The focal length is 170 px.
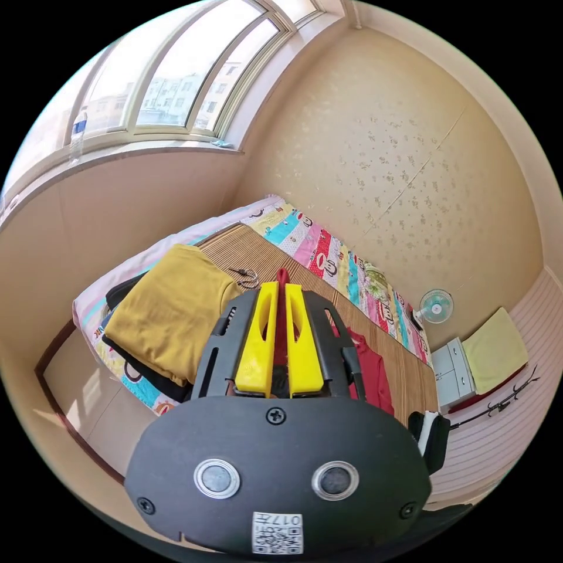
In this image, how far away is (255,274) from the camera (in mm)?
733

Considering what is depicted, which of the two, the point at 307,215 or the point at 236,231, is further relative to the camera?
the point at 307,215

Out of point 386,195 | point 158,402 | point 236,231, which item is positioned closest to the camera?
point 158,402

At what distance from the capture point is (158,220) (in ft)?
2.799

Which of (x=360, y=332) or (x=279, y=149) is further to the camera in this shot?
(x=279, y=149)

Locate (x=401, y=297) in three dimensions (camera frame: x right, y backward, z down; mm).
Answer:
(1370, -1634, 131)

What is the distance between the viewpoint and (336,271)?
1162 mm

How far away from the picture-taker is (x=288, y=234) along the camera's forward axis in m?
1.128

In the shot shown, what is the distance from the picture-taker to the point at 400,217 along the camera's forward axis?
1.234 m

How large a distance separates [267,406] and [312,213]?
5.453ft

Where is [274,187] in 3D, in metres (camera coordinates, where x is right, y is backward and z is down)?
(-0.084, -1.467, -0.961)

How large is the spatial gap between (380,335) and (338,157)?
4.803 ft

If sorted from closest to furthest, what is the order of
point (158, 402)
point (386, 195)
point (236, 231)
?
point (158, 402) → point (236, 231) → point (386, 195)

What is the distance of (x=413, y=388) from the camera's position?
2.617 ft

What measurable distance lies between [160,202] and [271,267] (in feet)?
2.691

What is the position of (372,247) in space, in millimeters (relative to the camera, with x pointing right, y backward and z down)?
(883, -1485, -382)

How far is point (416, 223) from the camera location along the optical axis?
119.8 cm

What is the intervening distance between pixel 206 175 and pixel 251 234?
657mm

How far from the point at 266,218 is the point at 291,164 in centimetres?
69.3

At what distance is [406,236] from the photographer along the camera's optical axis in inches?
51.12

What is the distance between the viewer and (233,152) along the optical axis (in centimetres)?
104.5

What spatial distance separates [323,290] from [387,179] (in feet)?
3.894
